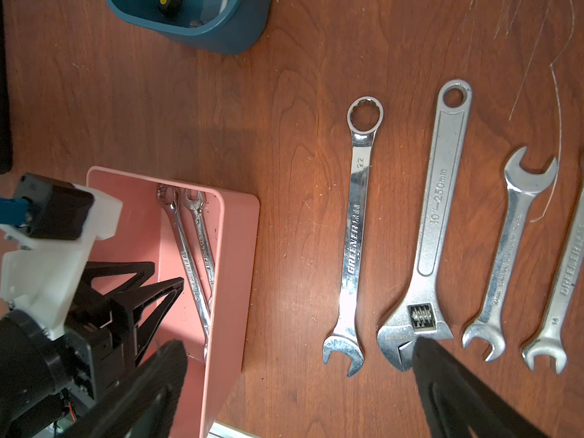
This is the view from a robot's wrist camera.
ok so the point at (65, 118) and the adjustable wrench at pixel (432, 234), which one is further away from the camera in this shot point at (65, 118)
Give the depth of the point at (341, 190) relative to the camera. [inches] 9.6
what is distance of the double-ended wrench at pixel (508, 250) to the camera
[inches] 7.7
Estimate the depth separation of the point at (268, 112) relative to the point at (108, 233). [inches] 2.8
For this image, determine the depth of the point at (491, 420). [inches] 2.4
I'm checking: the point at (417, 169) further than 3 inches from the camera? Yes.
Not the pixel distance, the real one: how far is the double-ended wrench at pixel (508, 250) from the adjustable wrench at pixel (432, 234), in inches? 2.4
